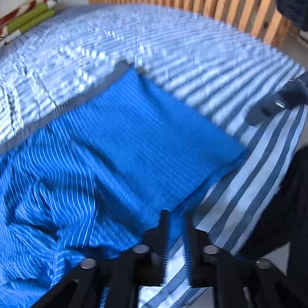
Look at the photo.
1. I'd like the distance from the camera to the blue shorts at (x=107, y=157). Use inches. Tell me briefly.
Relative to the camera, the blue shorts at (x=107, y=157) sits at a depth of 6.7 inches.
2. I'd like the distance from the camera to pixel (x=165, y=181). Use inches. Tell me briefly.
Relative to the camera, pixel (x=165, y=181) sits at a depth of 6.2 inches.
3. I'd like the distance from the camera to pixel (x=57, y=251). Use inches. Tell me briefly.
Relative to the camera, pixel (x=57, y=251) sits at a depth of 4.7 inches.
4. I'd like the distance from the camera to pixel (x=246, y=110). Use inches. Tell me briefly.
Relative to the camera, pixel (x=246, y=110) sits at a depth of 9.2 inches.
5. I'd like the distance from the camera to pixel (x=204, y=207). Use inches. Tell me briefly.
Relative to the camera, pixel (x=204, y=207) sits at a depth of 6.3 inches.
6. I'd like the distance from the camera to pixel (x=36, y=232). Use inches. Tell me briefly.
Relative to the camera, pixel (x=36, y=232) sits at a depth of 5.1 inches.
7. What is the distance between the blue shorts at (x=107, y=157) and pixel (x=105, y=35), measured point to point, in inches? Tell me briefly.
A straight line from the blue shorts at (x=107, y=157) to pixel (x=105, y=35) would be 16.2 inches long.
8. Compared with pixel (x=149, y=52), is pixel (x=105, y=35) farther from the camera? (yes/no)
yes
